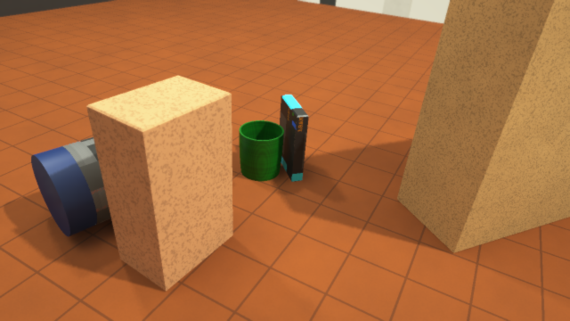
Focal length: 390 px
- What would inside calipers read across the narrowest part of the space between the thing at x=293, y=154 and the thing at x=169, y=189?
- around 0.072m
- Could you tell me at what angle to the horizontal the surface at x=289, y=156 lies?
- around 89°
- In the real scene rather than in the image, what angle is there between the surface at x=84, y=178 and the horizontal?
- around 50°
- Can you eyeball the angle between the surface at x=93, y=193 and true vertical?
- around 19°
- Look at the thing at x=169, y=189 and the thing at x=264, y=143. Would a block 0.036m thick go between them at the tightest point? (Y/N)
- Y
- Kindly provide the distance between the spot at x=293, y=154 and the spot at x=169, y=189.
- around 0.122m
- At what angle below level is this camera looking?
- around 32°
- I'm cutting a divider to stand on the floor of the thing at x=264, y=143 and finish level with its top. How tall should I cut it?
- around 0.033m
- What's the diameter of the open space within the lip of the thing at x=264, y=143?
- around 0.031m
